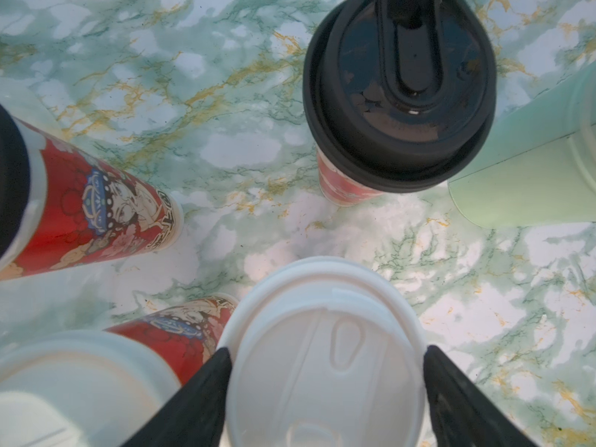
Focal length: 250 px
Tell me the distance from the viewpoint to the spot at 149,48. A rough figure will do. 290 mm
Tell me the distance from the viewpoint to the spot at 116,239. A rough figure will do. 175 mm
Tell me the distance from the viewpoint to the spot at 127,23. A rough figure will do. 293 mm
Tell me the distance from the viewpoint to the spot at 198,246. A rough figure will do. 271 mm
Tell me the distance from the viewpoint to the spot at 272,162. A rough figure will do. 278 mm
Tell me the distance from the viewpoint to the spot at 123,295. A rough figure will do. 268 mm
